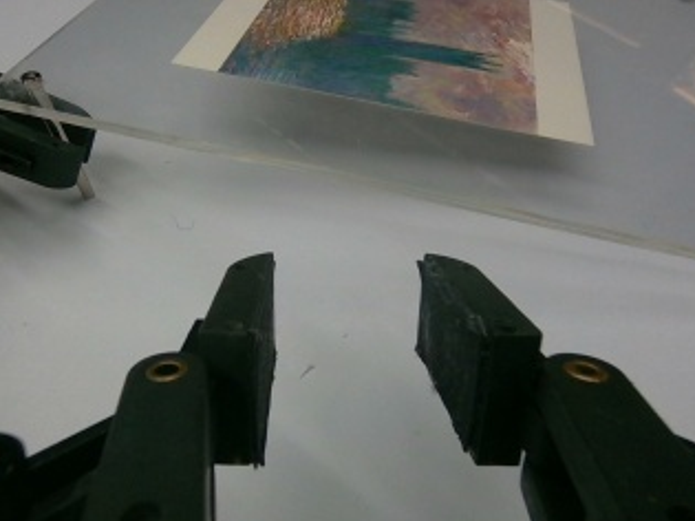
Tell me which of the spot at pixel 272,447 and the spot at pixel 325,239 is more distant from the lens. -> spot at pixel 325,239
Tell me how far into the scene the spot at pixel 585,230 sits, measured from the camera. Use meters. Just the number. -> 0.193
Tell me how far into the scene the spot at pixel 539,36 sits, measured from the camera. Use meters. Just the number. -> 0.307
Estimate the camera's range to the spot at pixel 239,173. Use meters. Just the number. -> 0.245
